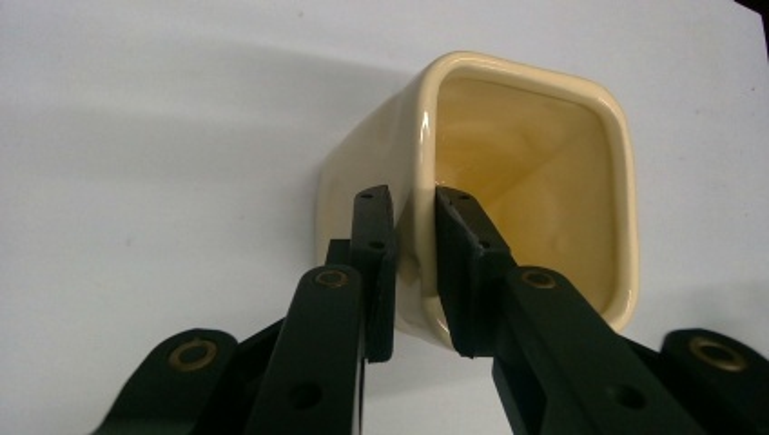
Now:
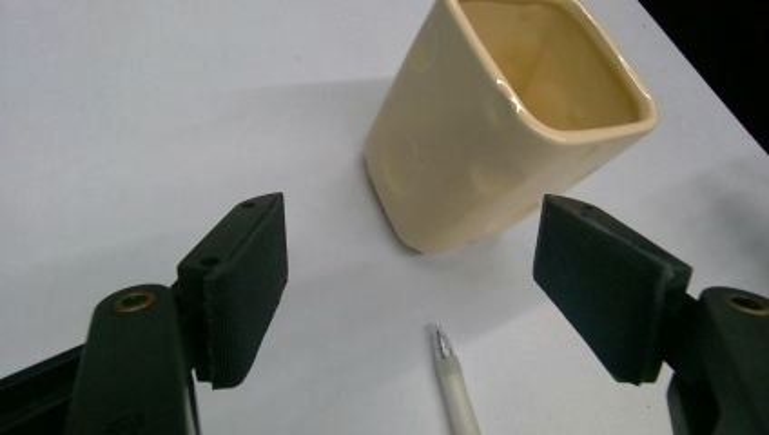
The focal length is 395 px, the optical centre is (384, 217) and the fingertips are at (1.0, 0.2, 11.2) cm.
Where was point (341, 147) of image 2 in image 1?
[306, 146]
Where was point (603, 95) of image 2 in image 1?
[592, 242]
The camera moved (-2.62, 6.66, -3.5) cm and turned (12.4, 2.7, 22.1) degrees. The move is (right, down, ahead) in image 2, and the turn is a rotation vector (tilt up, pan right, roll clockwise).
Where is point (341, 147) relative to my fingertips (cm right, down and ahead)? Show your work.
Match in image 1: (306, 146)
Lens distortion: small
Corrected for the turn = (306, 146) rotated by (-12.4, -2.7, -22.1) degrees = (283, 268)
Shift in y = 268 - 147 = 121 px
Pixels from centre = 268 - 217 = 51 px
Depth = (focal length · move down - pixels from centre · move ahead) / shift = (395 · 6.66 - 51 · (-3.5)) / 121 = (2630.7 - (-178.5)) / 121 = 2809.2 / 121 = 23.2 cm
Right of the camera = (x - centre x) · depth / focal length = (341 - 384) · 23.2 / 395 = -2.5 cm
Down from the camera = (y - centre y) · depth / focal length = (147 - 217) · 23.2 / 395 = -4.1 cm
Offset = (right, down, depth) - fingertips = (-2.5, -4.1, 23.2) - (1.0, 0.2, 11.2) = (-3.5, -4.3, 12.0) cm
Would closing now pinch that exact spot? no
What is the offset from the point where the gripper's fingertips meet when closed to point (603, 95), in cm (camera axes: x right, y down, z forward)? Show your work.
Match in image 1: (592, 242)
Lens distortion: small
Corrected for the turn = (592, 242) rotated by (-12.4, -2.7, -22.1) degrees = (582, 249)
Shift in y = 249 - 95 = 154 px
Pixels from centre = 249 - 217 = 32 px
Depth = (focal length · move down - pixels from centre · move ahead) / shift = (395 · 6.66 - 32 · (-3.5)) / 154 = (2630.7 - (-112)) / 154 = 2742.7 / 154 = 17.8 cm
Right of the camera = (x - centre x) · depth / focal length = (603 - 384) · 17.8 / 395 = 9.9 cm
Down from the camera = (y - centre y) · depth / focal length = (95 - 217) · 17.8 / 395 = -5.5 cm
Offset = (right, down, depth) - fingertips = (9.9, -5.5, 17.8) - (1.0, 0.2, 11.2) = (8.9, -5.7, 6.6) cm
Would closing now pinch that exact spot? no
